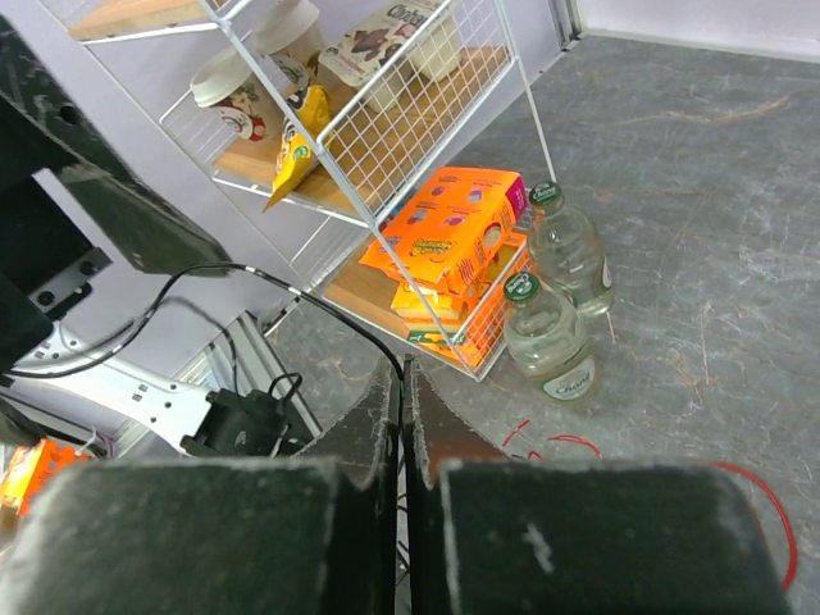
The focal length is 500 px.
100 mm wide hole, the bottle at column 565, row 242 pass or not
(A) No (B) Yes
B

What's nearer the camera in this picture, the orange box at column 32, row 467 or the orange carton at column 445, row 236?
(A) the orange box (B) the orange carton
B

